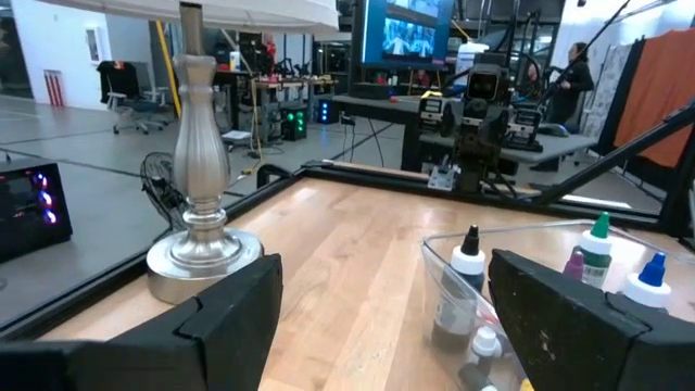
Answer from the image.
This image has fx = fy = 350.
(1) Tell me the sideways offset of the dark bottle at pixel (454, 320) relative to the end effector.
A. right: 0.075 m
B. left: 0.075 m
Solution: A. right: 0.075 m
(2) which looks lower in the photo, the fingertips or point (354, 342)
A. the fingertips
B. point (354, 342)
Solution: B. point (354, 342)
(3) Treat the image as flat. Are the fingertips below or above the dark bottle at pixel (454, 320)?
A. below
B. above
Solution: B. above
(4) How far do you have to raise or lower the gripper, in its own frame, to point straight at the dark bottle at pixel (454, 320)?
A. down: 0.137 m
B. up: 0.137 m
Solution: A. down: 0.137 m
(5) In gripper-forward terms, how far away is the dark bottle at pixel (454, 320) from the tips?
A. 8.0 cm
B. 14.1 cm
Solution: B. 14.1 cm
